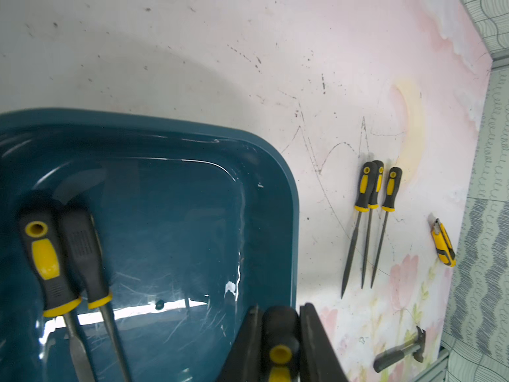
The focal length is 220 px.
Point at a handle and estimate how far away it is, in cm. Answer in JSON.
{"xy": [35, 220], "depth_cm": 11.9}
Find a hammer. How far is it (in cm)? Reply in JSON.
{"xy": [388, 357], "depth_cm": 39.5}
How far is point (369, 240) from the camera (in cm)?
32.1
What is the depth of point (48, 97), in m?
0.13
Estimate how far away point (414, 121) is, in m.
0.36
